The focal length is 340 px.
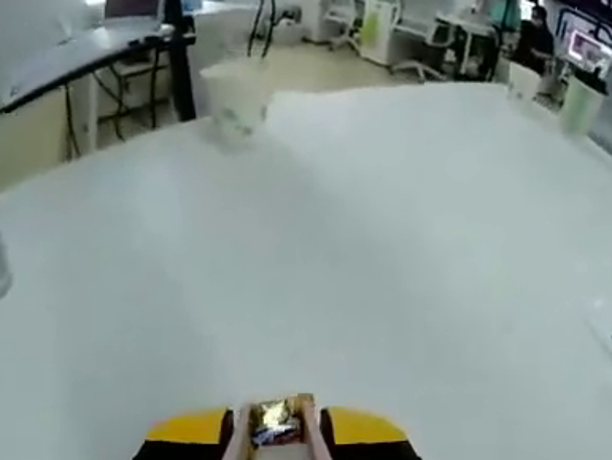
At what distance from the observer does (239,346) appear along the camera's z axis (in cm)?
18.7

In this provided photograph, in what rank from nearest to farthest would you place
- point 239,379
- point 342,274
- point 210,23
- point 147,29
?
point 239,379 < point 342,274 < point 147,29 < point 210,23

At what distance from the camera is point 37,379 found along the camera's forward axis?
5.87 inches

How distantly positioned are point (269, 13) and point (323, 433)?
16.042ft

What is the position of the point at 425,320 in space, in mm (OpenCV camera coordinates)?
(80, 59, 208)

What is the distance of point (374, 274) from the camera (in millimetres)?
233

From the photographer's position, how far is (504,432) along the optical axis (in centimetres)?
15.0

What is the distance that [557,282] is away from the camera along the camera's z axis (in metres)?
0.238

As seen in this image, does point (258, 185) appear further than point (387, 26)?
No

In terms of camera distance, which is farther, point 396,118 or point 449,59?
point 449,59

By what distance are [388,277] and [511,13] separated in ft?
12.267

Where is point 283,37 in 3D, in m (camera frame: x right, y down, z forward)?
(-0.237, -2.493, 3.841)

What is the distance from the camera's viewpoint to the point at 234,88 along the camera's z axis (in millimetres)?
304

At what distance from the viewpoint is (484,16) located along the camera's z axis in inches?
113.84

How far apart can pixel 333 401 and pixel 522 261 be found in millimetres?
208

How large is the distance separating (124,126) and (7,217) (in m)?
2.263

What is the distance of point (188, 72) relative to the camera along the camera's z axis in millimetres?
595

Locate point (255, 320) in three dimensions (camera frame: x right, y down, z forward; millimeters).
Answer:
(-31, 56, 201)

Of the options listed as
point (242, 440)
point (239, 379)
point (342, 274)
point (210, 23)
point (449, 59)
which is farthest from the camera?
point (449, 59)

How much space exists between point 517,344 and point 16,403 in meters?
0.342

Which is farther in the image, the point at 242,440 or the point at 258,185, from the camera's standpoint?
the point at 258,185

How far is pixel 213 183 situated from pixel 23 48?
4402 millimetres

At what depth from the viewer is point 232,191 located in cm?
29.2
